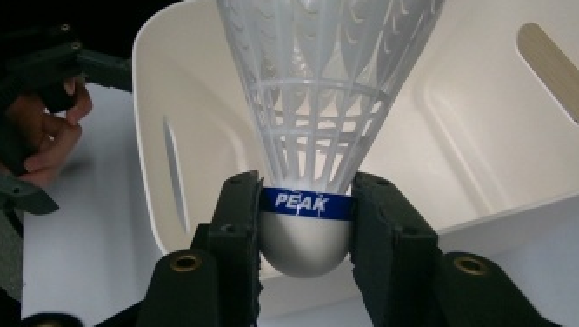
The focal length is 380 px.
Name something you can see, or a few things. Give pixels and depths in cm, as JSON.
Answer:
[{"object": "bin", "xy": [473, 140], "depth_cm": 33.6}, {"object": "white plastic shuttlecock", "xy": [317, 96], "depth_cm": 7.2}]

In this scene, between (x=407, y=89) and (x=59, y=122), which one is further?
(x=407, y=89)

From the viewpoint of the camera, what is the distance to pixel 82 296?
285mm

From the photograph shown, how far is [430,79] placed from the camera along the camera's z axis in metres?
0.361

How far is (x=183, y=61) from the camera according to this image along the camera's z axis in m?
0.256

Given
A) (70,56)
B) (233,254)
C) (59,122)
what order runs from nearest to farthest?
(233,254) < (70,56) < (59,122)

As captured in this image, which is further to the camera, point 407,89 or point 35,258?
point 407,89

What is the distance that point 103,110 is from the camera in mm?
374

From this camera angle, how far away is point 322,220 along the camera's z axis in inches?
3.18

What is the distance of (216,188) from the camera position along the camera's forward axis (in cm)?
31.5

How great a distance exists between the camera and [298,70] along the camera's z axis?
0.071 m

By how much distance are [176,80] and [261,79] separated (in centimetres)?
20.0

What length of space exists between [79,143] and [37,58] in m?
0.133

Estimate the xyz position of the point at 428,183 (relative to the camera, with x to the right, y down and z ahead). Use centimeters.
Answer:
(11.7, 1.7, 32.6)

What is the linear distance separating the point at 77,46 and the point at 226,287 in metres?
0.246

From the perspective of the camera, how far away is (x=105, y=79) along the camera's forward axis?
250 mm

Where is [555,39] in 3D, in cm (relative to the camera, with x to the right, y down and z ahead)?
(17.1, -8.0, 25.5)

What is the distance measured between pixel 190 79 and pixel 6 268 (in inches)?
41.82
